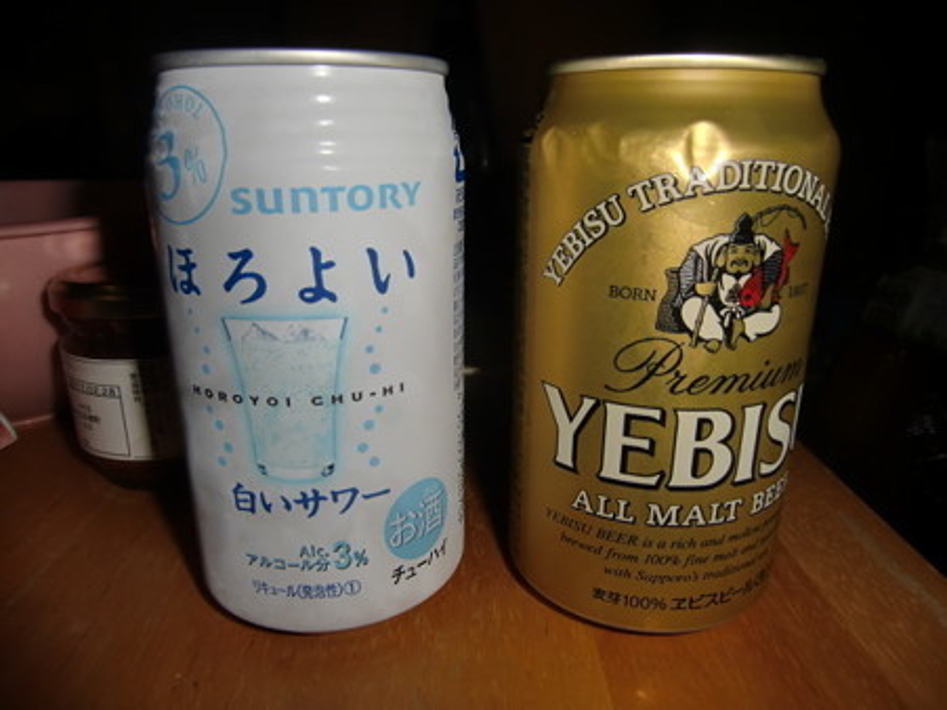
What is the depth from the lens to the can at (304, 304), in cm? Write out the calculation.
Opposite edges: (308, 51), (304, 631)
True size parallel to the image plane ≈ 13.8 cm
Size in pixels = sqrt((308 - 304)^2 + (631 - 51)^2) = 580 px
Focal length ≈ 660 px
Depth = focal length * true size / size in pixels = 660 * 13.8 / 580 = 15.7 cm
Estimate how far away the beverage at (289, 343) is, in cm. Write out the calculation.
Opposite edges: (308, 50), (308, 632)
True size parallel to the image plane ≈ 13.8 cm
Size in pixels = 632 - 50 = 582 px
Depth = focal length * true size / size in pixels = 660 * 13.8 / 582 = 15.6 cm
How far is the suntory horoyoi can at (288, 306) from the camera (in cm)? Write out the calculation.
Opposite edges: (306, 49), (306, 634)
True size parallel to the image plane ≈ 13.9 cm
Size in pixels = 634 - 49 = 585 px
Depth = focal length * true size / size in pixels = 660 * 13.9 / 585 = 15.7 cm
